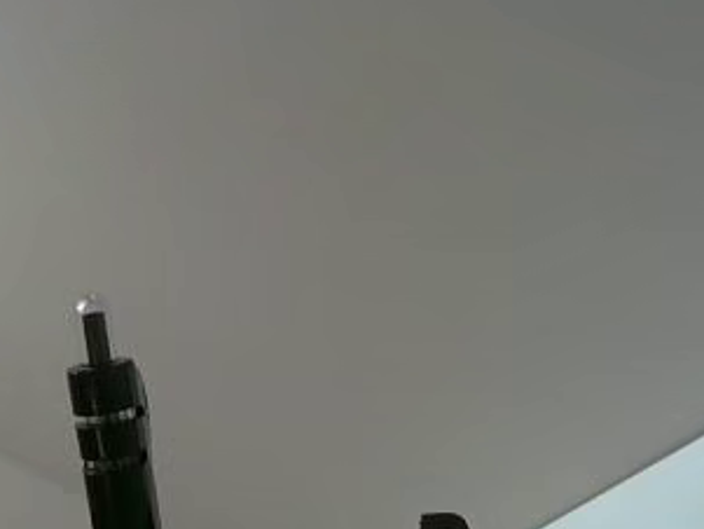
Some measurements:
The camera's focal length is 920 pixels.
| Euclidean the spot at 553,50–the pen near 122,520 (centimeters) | 25.9 |
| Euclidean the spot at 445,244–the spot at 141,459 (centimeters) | 30.7 |
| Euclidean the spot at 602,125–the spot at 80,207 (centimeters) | 28.2 |
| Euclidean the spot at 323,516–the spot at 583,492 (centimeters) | 22.6 |
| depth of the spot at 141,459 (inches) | 6.1 |
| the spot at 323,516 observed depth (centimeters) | 72.6 |
